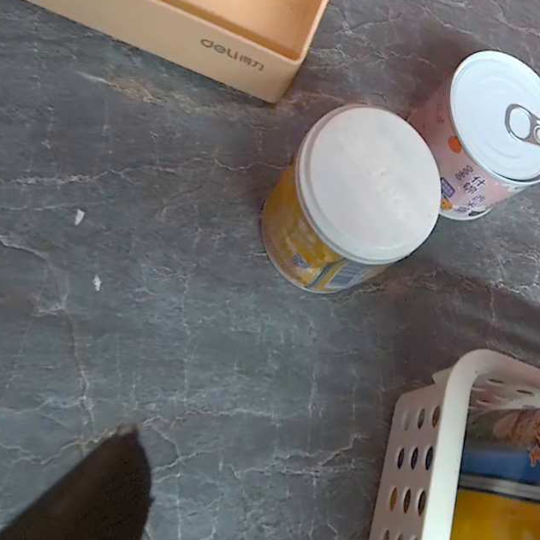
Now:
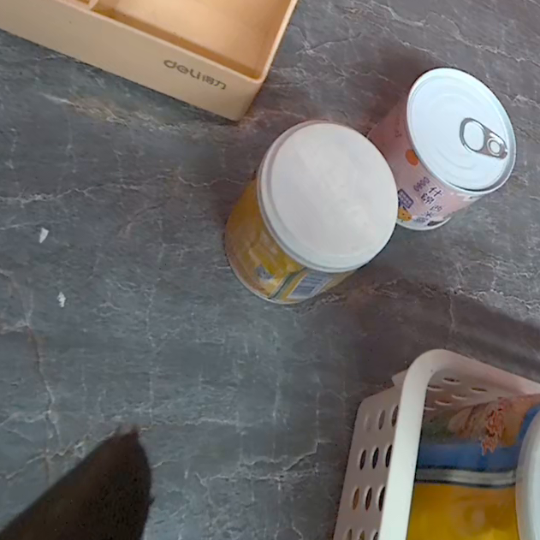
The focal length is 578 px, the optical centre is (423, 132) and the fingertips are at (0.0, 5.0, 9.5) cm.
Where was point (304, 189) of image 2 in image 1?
[344, 176]
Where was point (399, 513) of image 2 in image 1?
[441, 521]
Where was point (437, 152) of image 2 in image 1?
[482, 140]
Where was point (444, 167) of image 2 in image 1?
[489, 155]
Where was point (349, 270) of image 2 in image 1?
[389, 261]
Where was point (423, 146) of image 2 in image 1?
[466, 133]
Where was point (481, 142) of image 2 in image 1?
[527, 130]
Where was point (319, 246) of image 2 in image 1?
[359, 236]
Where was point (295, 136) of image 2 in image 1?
[335, 120]
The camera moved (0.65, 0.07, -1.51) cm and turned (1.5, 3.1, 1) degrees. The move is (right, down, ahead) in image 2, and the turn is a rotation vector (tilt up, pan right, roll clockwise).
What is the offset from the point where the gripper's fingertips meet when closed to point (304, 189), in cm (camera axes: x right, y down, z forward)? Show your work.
Same point in image 1: (344, 176)
Lens distortion: small
Without the rotation = (344, 176) rotated by (-1.5, -3.1, -1) degrees = (313, 193)
Parallax in x = 313 - 304 = 9 px, too small to triangulate
Depth ≈ 25.3 cm
Right of the camera ≈ -5.2 cm
Down from the camera ≈ 2.3 cm
From the fingertips = (right, down, depth) - fingertips = (-5.2, 2.3, 25.3) - (0.0, 5.0, 9.5) = (-5.2, -2.7, 15.8) cm
Would closing now pinch that exact spot? no
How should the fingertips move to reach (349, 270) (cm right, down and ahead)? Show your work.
Same point in image 1: (389, 261)
Lens distortion: small, but non-square pixels can throw off triangulation
Depth ≈ 25.8 cm
Right of the camera ≈ -3.3 cm
Down from the camera ≈ 5.7 cm
From the fingertips = (right, down, depth) - fingertips = (-3.3, 5.7, 25.8) - (0.0, 5.0, 9.5) = (-3.3, 0.7, 16.3) cm
Would closing now pinch that exact spot? no
